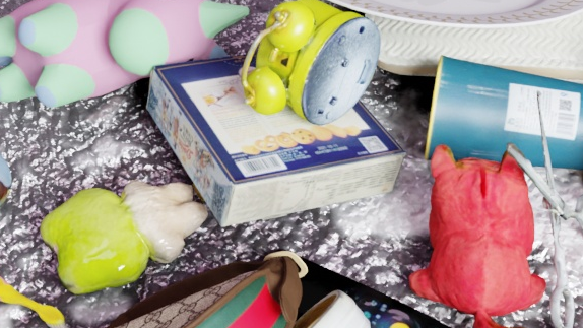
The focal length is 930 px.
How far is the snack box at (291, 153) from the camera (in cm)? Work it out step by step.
Opposite edges: (167, 141), (397, 143)
Physical size ≈ 17.2 cm
Size in pixels = √((397 − 167)² + (143 − 141)²) = 230 px
Distance = focal length × physical size ÷ size in pixels = 930 × 17.2 ÷ 230 = 69.5 cm
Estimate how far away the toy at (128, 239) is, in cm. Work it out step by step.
Opposite edges: (57, 272), (205, 207)
Physical size ≈ 11.9 cm
Size in pixels = √((205 − 57)² + (272 − 207)²) = 162 px
Distance = focal length × physical size ÷ size in pixels = 930 × 11.9 ÷ 162 = 68.3 cm
